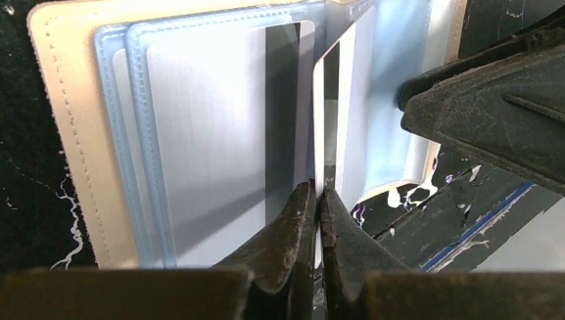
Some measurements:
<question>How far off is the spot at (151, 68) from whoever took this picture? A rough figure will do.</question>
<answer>That's 0.12 metres.</answer>
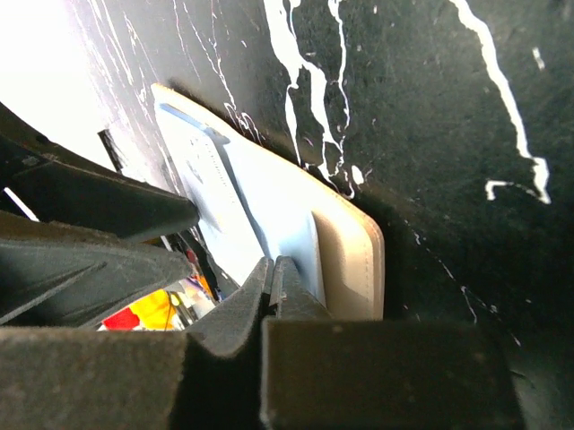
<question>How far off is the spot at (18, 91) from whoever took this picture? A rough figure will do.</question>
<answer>That's 0.56 metres.</answer>
